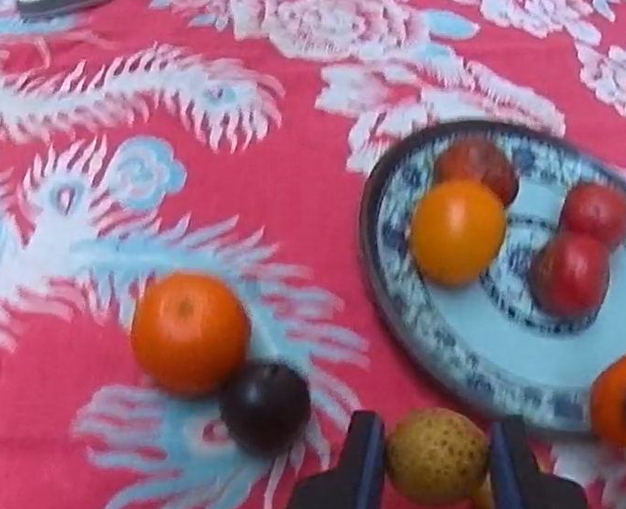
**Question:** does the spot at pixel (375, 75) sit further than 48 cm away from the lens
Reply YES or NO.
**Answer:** NO

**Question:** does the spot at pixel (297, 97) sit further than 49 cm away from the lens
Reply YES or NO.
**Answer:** NO

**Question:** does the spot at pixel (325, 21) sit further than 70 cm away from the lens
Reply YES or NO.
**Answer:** NO

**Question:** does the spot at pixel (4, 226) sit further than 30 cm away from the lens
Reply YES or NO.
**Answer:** NO

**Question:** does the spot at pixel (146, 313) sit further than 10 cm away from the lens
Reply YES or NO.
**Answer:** YES

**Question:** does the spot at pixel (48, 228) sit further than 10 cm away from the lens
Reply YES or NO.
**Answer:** YES

